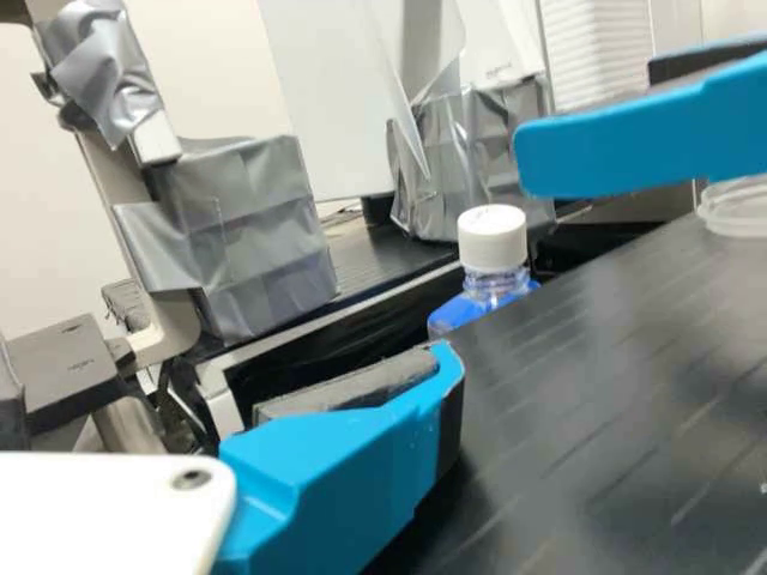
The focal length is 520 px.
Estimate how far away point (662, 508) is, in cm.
12.5
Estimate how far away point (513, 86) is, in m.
0.39
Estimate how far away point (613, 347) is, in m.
0.20
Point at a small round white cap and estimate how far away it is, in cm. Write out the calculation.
Location: (491, 230)
Edge pixels: (458, 238), (526, 238)
Span in pixels = 526 - 458 = 68 px
Real span: about 4.0 cm
Depth = focal length * real span / span in pixels = 520 * 4.0 / 68 = 30.6 cm
